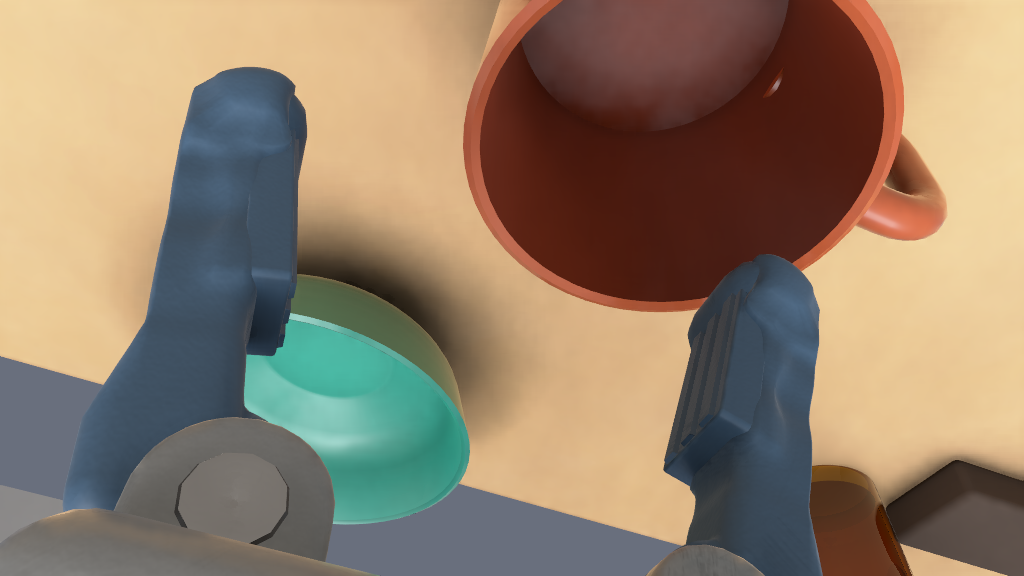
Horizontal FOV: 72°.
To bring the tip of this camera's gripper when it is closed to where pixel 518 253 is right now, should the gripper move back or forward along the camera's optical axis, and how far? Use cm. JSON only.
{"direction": "forward", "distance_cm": 4.5}

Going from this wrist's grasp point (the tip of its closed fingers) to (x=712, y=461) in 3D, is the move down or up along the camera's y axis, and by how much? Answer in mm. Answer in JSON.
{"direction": "down", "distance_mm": 36}

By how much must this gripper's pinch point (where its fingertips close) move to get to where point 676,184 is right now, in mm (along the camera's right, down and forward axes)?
(47, -18, 86)

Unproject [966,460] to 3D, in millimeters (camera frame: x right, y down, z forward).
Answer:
(219, 83, 343)

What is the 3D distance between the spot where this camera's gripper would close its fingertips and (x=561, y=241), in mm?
60

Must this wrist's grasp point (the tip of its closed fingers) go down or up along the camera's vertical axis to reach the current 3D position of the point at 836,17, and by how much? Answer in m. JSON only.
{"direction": "up", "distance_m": 0.046}

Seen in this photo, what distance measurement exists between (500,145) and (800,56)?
0.282 ft

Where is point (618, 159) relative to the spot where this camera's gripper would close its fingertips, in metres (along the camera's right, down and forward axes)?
(0.032, -0.027, 0.097)

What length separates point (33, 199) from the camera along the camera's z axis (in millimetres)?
281

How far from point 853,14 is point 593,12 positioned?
0.314ft

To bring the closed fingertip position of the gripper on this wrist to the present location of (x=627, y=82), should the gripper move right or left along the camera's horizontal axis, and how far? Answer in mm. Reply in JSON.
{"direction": "right", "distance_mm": 35}

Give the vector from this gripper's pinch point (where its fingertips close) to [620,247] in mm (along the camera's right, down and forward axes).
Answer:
(28, 2, 67)

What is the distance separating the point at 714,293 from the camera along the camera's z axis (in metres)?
0.124

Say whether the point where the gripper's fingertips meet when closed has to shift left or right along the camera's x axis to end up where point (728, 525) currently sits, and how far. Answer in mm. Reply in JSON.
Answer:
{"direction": "right", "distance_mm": 25}

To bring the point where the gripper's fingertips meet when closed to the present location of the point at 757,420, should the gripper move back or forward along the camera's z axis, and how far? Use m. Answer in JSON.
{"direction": "back", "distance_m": 0.027}

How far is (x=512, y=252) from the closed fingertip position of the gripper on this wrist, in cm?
4.5

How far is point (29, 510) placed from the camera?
6.751ft

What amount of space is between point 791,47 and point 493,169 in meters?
0.096

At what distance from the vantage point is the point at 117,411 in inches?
2.61

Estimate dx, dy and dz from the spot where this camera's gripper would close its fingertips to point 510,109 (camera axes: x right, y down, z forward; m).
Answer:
(-0.001, -0.035, 0.067)
